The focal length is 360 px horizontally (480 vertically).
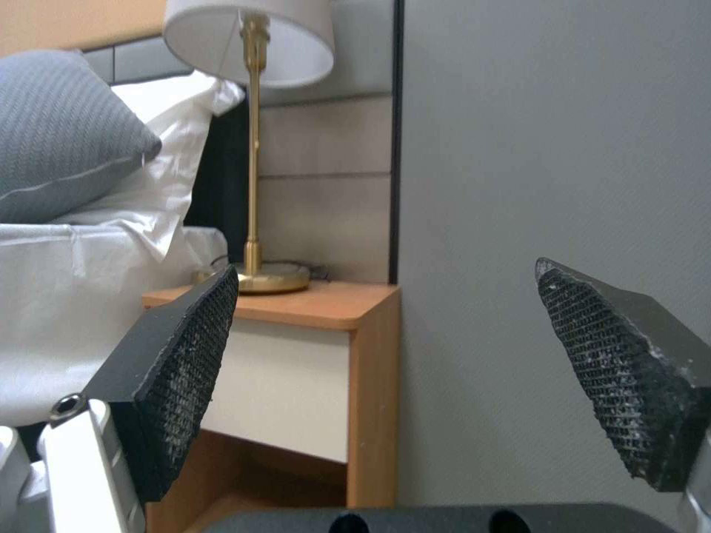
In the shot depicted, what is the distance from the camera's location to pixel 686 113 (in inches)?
20.21

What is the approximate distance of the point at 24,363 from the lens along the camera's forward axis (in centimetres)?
43.6

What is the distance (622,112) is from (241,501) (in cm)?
86.5

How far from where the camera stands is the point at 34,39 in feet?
3.624

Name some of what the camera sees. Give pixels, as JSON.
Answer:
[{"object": "nightstand", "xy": [297, 356]}]

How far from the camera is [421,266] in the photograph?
70.4 cm

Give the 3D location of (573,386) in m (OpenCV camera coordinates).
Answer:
(0.379, 0.159, 0.628)

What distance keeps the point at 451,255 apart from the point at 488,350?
15.1 cm

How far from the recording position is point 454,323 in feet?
2.281

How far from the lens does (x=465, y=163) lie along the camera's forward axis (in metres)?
0.645

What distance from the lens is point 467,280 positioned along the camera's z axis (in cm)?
67.5

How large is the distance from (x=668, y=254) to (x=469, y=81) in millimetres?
369

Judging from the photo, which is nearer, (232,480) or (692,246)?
(692,246)

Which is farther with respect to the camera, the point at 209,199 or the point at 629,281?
the point at 209,199

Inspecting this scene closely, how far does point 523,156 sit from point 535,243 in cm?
11.4

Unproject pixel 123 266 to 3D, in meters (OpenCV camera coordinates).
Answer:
(-0.358, 0.001, 0.547)

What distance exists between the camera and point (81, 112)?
522mm
